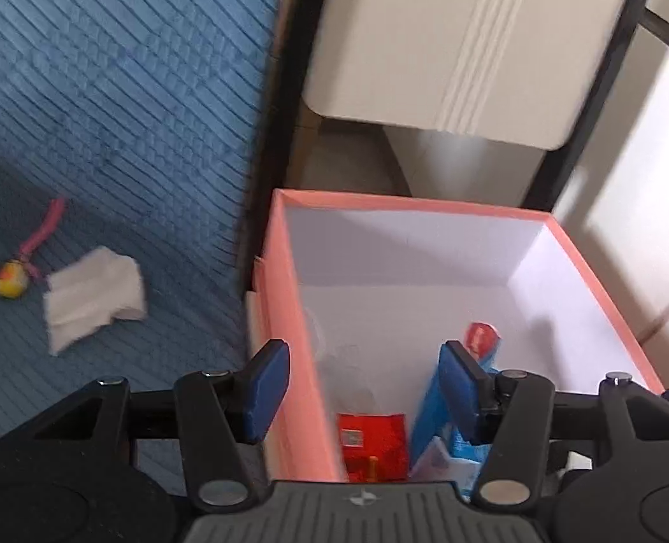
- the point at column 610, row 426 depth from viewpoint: 74 mm.
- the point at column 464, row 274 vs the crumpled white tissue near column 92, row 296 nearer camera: The crumpled white tissue near column 92, row 296.
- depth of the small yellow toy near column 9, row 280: 368 mm.
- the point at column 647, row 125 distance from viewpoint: 488 mm.
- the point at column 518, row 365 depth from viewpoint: 480 mm.
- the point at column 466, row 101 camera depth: 405 mm.
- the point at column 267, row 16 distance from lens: 304 mm.
